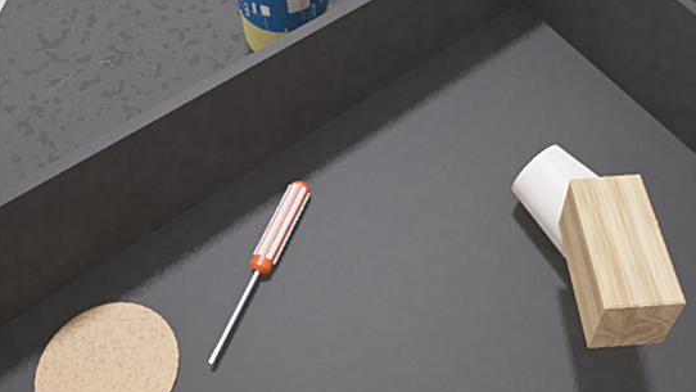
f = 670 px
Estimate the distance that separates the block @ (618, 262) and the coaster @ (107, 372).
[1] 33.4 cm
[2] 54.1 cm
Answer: [1] 33.4 cm
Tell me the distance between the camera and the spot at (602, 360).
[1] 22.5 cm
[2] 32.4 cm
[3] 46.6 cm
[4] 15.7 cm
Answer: [3] 46.6 cm
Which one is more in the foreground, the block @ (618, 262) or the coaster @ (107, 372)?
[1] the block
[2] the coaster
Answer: [1] the block
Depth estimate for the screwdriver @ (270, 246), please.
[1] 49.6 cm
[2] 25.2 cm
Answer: [1] 49.6 cm
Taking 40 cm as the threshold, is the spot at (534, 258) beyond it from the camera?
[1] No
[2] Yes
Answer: [2] Yes
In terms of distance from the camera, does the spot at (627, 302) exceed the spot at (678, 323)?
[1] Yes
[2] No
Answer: [2] No
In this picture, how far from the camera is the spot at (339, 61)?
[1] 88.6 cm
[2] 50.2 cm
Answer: [2] 50.2 cm
